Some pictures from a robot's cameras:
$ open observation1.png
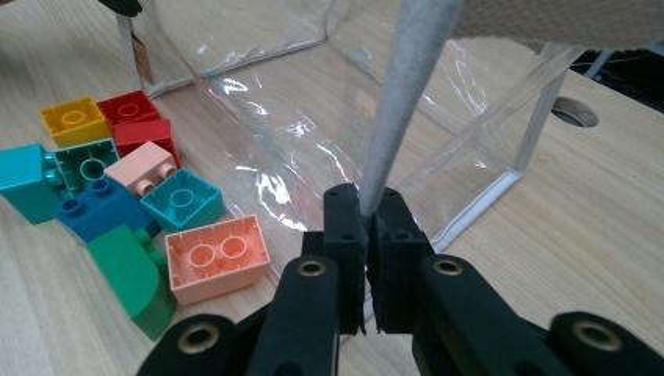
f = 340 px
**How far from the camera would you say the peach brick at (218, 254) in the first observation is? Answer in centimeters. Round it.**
18 cm.

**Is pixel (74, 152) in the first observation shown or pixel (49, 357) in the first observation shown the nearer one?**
Pixel (49, 357) in the first observation shown.

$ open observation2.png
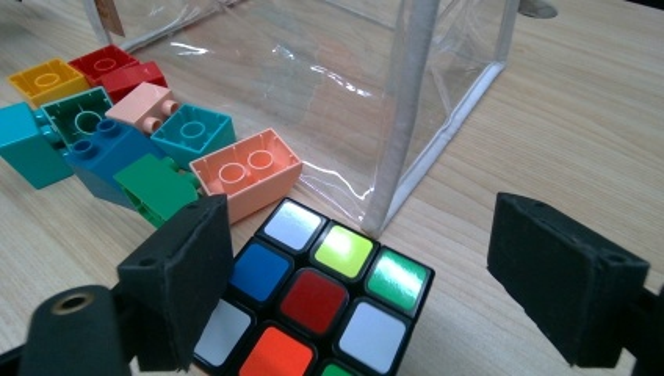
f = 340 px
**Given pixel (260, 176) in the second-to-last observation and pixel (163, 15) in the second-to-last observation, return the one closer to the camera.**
Pixel (260, 176) in the second-to-last observation.

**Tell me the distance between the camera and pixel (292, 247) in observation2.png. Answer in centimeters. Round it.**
10 cm.

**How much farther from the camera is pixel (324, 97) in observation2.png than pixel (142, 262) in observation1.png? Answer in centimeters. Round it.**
9 cm.

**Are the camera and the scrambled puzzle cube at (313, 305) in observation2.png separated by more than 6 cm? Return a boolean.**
True

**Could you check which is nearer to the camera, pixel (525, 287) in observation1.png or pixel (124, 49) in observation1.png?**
Pixel (525, 287) in observation1.png.

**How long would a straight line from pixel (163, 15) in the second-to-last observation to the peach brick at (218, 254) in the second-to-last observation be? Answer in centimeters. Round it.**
32 cm.

